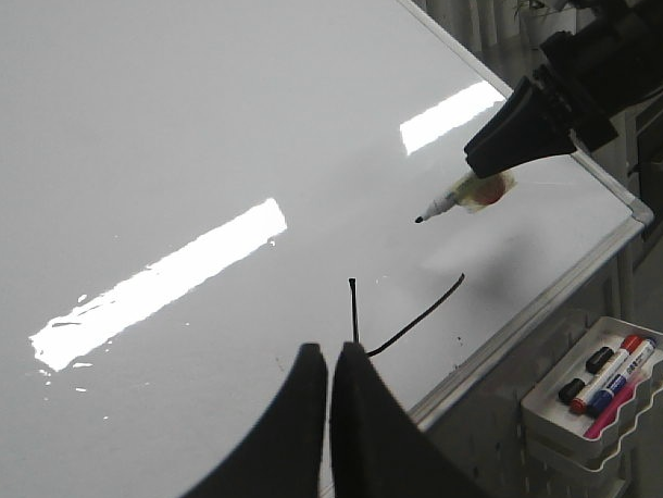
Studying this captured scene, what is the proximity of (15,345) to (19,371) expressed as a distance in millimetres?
19

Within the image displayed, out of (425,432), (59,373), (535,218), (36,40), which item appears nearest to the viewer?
(59,373)

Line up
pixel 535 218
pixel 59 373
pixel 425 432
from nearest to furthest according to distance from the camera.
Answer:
pixel 59 373 → pixel 425 432 → pixel 535 218

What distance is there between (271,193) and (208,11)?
0.817ft

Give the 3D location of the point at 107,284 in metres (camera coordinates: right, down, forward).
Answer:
(-0.169, 0.026, 0.408)

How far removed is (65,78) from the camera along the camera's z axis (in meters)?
0.49

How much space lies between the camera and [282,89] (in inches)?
22.30

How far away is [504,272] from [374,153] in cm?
17.6

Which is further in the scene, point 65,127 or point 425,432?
point 65,127

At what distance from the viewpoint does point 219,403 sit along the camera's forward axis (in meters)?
0.39

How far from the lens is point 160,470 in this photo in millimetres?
356

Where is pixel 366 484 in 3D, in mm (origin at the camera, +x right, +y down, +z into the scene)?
(4, 29, 67)

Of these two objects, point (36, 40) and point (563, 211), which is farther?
point (563, 211)

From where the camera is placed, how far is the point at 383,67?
24.92 inches

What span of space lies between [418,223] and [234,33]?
0.969ft

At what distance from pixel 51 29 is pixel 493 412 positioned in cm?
58.3

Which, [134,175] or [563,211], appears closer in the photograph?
[134,175]

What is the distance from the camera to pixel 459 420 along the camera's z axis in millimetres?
524

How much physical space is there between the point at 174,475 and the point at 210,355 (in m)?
0.08

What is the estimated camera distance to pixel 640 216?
60.9 centimetres

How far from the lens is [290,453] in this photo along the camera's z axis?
7.2cm

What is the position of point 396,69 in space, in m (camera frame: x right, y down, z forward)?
(0.078, -0.216, 0.638)

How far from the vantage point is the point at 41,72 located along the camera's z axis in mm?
487
